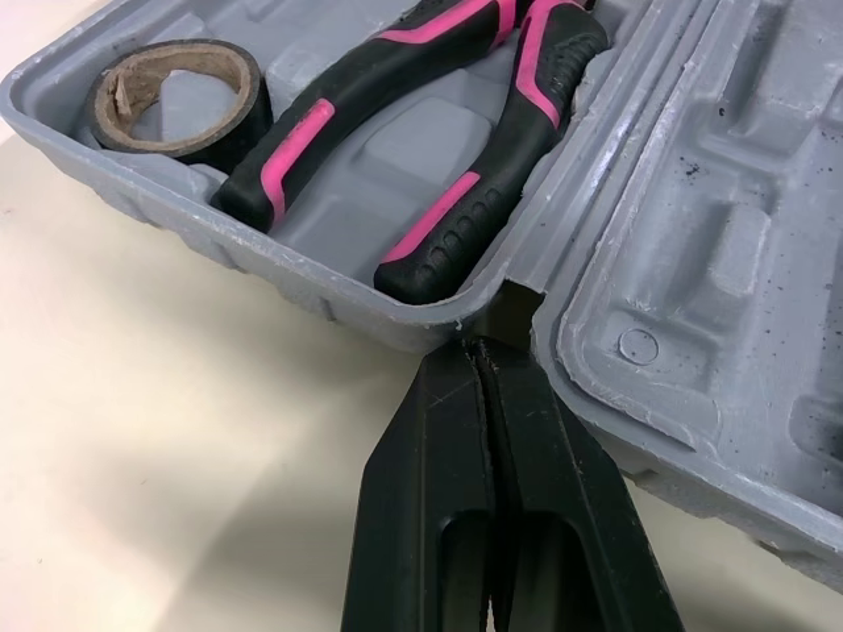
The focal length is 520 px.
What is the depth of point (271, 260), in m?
0.097
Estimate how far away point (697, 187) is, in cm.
11.7
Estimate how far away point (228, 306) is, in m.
0.110
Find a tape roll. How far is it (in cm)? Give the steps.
Location: (178, 87)
Edges: (95, 81), (271, 116)
Apparent span = √((271 - 95)² + (116 - 81)²) = 179 px
Actual span ≈ 4.4 cm
Depth = focal length · actual span / apparent span = 520 · 4.4 / 179 = 12.8 cm
